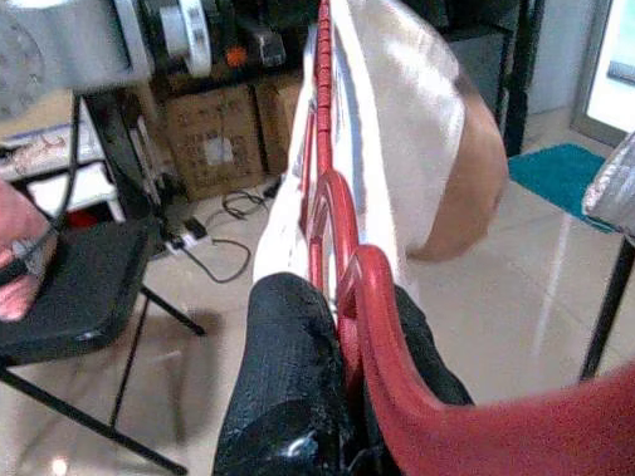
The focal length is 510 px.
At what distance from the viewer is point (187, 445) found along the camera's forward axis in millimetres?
1063

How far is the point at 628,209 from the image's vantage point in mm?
566

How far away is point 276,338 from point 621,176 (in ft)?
1.882

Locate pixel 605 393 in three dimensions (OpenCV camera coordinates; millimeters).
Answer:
(28, 15, 51)

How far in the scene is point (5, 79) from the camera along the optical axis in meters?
0.250

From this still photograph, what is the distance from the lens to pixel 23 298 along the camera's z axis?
86.0 cm

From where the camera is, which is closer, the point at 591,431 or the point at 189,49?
the point at 591,431

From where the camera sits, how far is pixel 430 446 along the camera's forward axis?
65 mm

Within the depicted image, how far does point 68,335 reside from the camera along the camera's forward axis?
0.816m

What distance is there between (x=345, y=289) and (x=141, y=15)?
0.774 ft

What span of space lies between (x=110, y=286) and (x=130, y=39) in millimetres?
703

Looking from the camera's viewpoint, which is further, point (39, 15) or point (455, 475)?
point (39, 15)

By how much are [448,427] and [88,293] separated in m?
0.916

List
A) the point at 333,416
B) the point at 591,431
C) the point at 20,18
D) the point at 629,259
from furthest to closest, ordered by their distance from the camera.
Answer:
the point at 629,259 > the point at 20,18 > the point at 333,416 > the point at 591,431

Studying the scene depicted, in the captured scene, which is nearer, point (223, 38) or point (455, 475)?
point (455, 475)

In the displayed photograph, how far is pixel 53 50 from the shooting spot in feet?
0.831

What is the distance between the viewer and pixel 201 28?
269mm

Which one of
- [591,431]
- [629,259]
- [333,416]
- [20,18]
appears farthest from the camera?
[629,259]

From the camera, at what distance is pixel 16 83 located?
253 millimetres

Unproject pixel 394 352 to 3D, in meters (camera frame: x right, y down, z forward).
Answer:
(0.010, 0.016, 0.069)

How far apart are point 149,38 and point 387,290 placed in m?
0.244

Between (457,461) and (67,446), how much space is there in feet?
4.144

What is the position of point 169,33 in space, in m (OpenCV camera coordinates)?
(-0.079, -0.108, 0.268)
